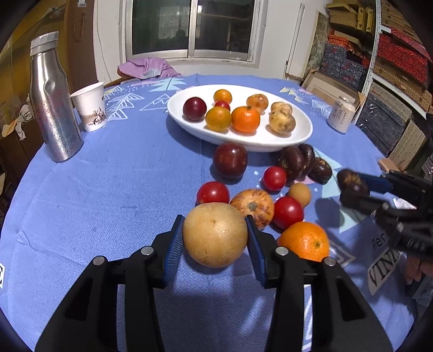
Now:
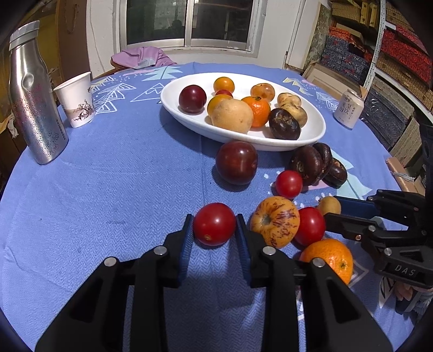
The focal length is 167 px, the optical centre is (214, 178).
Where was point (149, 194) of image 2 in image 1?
[158, 186]
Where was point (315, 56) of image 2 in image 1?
[314, 65]
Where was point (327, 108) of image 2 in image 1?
[321, 115]
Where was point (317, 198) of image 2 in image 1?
hidden
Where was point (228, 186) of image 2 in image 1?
[222, 180]
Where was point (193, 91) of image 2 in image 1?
[195, 102]
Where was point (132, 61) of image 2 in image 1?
[138, 71]
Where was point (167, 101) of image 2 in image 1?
[173, 111]
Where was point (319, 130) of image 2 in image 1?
[305, 133]
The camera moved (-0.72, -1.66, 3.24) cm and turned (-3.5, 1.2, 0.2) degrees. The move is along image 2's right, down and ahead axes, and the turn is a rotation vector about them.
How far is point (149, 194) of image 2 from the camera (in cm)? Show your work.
Match in image 1: (158, 186)
Lens distortion: small
Corrected for the turn = (158, 186) rotated by (3.5, -1.2, -0.2) degrees = (154, 176)
Disparity in y = 176 - 194 = -18 px
Pixels from centre = 176 - 178 = -2 px
Depth = (focal length * move down - pixels from centre * move ahead) / disparity = (167 * (-1.66) - (-2) * 3.24) / (-18) = (-277.22 - (-6.48)) / (-18) = -270.74 / (-18) = 15.0 cm
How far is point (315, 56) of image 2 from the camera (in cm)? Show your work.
Match in image 1: (314, 65)
Lens distortion: too large to triangulate
Estimated depth: about 106.9 cm
